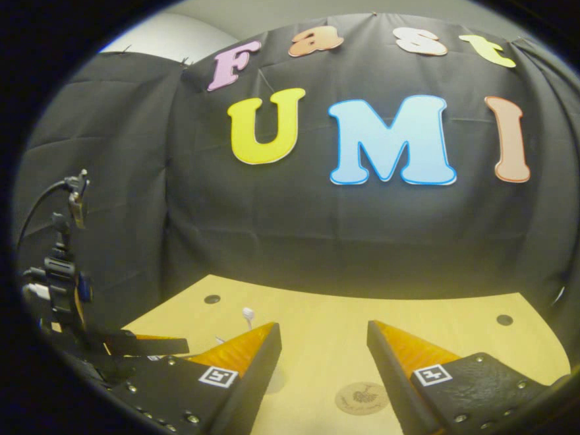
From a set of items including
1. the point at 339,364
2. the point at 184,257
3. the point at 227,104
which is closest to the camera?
the point at 339,364

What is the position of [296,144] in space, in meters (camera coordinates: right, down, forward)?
(0.015, -0.267, 0.649)

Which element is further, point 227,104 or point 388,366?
point 227,104

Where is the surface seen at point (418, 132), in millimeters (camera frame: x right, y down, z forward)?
(343, -278, 465)

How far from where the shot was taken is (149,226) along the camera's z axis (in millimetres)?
803

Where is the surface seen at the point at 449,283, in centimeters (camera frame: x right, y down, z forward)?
(47.3, 22.5, 47.2)

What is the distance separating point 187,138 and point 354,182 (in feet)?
2.54

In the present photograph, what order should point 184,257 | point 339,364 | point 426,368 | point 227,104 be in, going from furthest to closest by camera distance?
point 184,257, point 227,104, point 339,364, point 426,368

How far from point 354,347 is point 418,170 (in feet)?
1.74

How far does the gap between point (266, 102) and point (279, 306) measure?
77.3 centimetres

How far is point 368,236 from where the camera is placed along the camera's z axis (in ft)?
1.91

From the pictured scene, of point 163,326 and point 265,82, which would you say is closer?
point 163,326

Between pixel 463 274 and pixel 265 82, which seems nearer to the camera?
pixel 463 274

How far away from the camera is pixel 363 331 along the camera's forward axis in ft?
1.34

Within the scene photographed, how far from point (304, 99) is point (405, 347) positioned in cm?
75.9

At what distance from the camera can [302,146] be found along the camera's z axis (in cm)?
64.1

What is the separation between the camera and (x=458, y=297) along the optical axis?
0.46 meters

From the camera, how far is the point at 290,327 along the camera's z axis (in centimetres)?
45.4

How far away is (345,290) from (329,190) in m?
0.37

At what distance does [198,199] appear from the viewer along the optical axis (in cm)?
83.9

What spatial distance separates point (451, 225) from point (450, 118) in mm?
361

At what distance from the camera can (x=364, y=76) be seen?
51.5 cm

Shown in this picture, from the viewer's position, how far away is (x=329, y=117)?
0.59 meters
